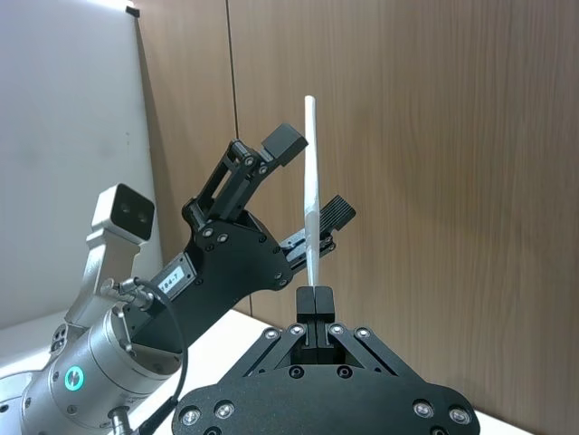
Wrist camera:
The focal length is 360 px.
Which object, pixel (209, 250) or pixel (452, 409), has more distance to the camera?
Pixel (209, 250)
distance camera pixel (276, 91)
55.4 cm
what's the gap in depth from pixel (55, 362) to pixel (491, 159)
14.5 cm
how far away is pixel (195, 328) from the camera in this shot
21.9 cm
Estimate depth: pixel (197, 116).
72.2 cm
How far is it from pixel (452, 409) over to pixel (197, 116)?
72.0 cm
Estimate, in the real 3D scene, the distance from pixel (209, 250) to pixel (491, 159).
30.7 cm
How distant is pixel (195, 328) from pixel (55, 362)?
8.6 cm
